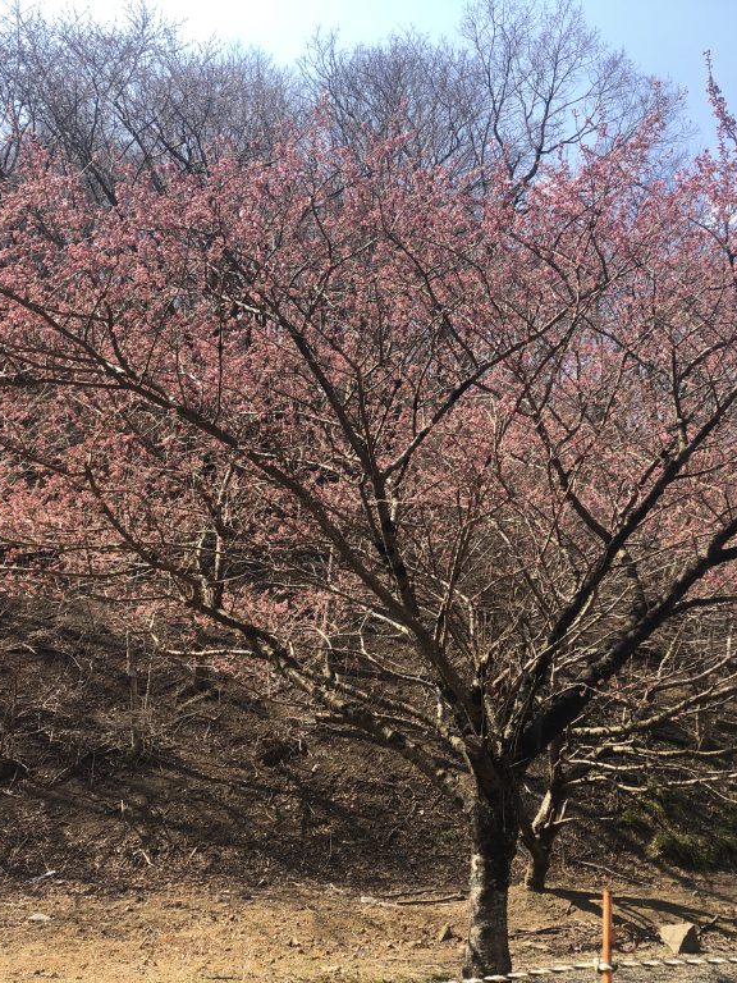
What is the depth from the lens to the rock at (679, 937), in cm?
647.3
